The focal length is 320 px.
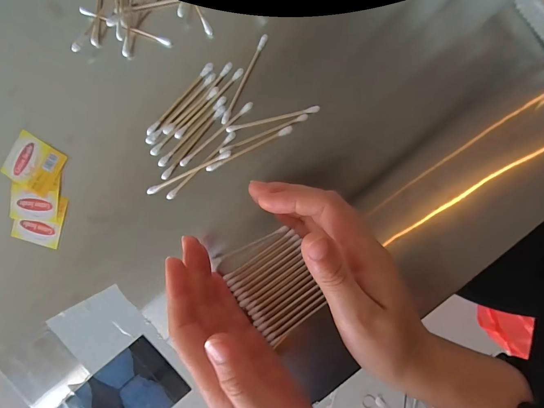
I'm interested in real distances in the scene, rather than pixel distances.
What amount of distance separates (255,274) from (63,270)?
0.157 m

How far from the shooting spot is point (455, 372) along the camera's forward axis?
0.611ft

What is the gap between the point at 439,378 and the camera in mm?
186

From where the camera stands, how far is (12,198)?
0.256 metres

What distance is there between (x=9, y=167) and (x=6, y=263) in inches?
3.15

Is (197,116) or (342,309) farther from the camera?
(197,116)

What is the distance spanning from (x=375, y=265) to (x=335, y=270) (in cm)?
2.4

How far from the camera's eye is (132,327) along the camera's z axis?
25.7cm

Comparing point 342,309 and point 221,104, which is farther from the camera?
point 221,104

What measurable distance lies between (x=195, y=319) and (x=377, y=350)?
11.2 centimetres

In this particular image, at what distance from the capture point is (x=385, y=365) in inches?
6.98

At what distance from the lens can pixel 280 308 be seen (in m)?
0.253

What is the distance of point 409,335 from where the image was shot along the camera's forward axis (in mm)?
177

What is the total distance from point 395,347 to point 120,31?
0.930 ft

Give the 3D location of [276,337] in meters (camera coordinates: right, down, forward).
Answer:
(0.003, 0.106, 0.252)

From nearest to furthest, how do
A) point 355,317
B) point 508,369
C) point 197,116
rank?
point 355,317
point 508,369
point 197,116

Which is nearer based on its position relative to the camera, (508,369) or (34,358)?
(508,369)

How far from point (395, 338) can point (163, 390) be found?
19.5 centimetres

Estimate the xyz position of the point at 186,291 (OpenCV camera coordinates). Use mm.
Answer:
(-56, 58, 208)

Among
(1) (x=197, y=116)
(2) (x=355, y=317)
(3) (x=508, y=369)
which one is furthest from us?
(1) (x=197, y=116)

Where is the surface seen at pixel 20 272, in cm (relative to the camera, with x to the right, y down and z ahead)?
(-20.8, 5.7, 26.4)

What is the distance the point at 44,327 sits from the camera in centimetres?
26.2

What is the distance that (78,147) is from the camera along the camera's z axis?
0.834ft
